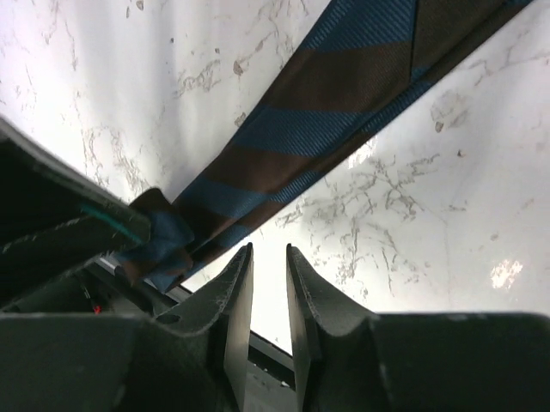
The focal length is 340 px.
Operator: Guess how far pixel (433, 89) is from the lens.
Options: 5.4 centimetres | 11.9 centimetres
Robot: 11.9 centimetres
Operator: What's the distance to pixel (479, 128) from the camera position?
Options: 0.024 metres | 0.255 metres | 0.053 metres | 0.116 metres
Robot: 0.116 metres
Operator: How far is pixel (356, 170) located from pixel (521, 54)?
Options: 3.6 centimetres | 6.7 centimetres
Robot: 6.7 centimetres
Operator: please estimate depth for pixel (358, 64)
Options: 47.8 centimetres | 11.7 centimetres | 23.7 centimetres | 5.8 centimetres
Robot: 11.7 centimetres
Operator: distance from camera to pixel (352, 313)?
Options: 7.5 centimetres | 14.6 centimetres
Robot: 7.5 centimetres
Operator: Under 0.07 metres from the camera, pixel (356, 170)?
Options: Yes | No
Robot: No
